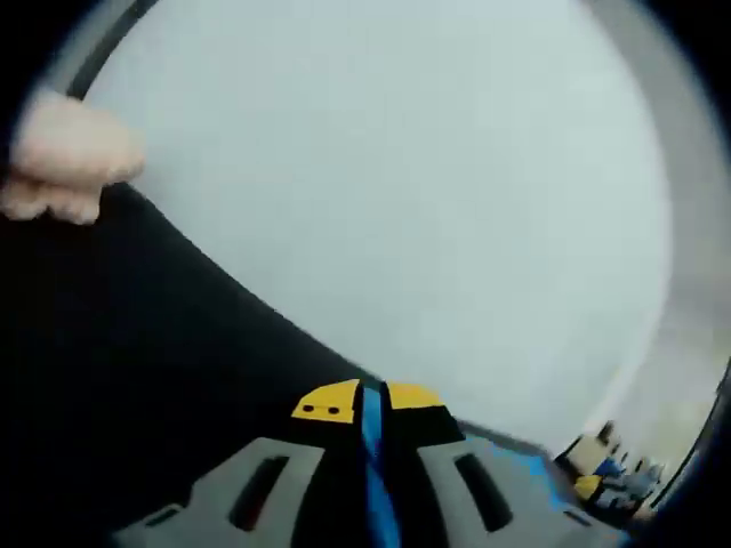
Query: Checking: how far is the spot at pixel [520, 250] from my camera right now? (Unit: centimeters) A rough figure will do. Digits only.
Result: 29
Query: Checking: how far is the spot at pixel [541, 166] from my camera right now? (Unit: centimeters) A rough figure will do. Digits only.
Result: 26
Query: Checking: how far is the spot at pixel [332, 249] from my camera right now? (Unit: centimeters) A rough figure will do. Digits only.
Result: 25
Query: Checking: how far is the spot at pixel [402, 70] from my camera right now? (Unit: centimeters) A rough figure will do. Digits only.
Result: 20
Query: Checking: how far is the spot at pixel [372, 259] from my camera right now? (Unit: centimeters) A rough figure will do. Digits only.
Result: 26
